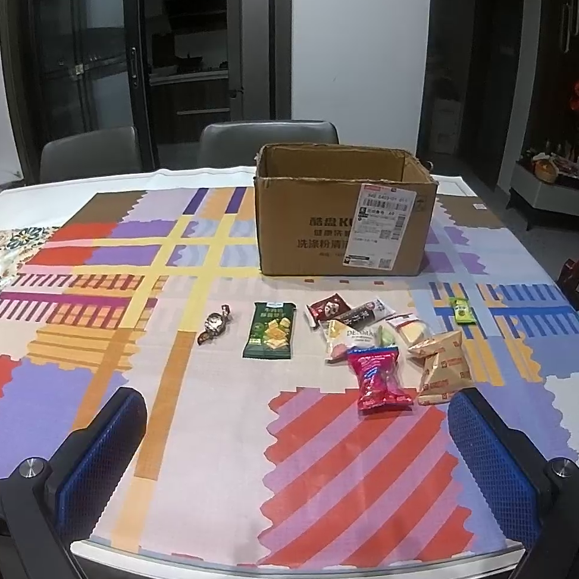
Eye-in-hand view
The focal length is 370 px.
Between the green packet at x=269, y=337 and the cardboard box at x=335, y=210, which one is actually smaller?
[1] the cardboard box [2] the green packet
2
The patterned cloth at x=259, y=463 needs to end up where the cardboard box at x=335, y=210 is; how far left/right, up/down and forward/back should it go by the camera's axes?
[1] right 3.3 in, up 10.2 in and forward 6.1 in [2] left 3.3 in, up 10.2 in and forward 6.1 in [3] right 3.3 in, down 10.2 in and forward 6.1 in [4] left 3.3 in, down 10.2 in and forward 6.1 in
1
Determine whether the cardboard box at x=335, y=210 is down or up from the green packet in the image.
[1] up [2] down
1
